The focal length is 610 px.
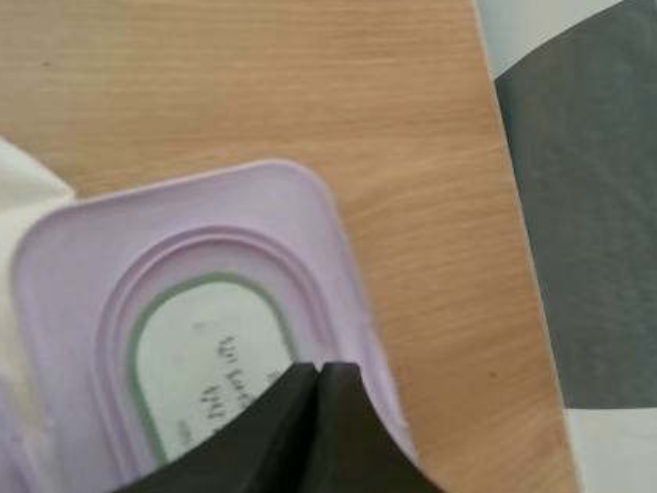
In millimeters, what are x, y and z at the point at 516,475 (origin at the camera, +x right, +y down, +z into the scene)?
(76, 93, 240)

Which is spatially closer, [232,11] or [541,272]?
[232,11]

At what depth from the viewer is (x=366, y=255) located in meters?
0.225

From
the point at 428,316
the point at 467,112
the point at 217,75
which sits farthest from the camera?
the point at 467,112

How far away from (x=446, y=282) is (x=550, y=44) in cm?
11.1

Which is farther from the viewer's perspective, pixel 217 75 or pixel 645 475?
pixel 645 475

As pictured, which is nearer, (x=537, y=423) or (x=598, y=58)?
(x=598, y=58)

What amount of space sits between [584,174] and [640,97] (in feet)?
0.125

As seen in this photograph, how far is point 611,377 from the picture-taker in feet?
0.790

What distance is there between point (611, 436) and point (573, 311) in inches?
2.11

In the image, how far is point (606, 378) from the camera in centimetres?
24.2

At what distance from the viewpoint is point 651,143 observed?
0.216 metres

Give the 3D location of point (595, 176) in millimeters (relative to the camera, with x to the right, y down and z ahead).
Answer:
(109, -29, 235)

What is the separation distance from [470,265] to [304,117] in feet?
0.297

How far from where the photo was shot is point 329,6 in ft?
0.771

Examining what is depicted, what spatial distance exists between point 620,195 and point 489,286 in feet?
0.211

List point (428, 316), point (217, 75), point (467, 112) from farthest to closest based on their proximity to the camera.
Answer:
1. point (467, 112)
2. point (428, 316)
3. point (217, 75)

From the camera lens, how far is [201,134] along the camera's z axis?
0.670 ft

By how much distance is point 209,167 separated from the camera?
20.3 centimetres

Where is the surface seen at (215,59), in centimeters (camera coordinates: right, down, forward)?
(-3.9, -6.5, 21.1)

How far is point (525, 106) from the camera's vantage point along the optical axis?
10.16 inches

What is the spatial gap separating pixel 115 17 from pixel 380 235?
11.6 centimetres

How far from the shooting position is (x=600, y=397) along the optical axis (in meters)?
0.245
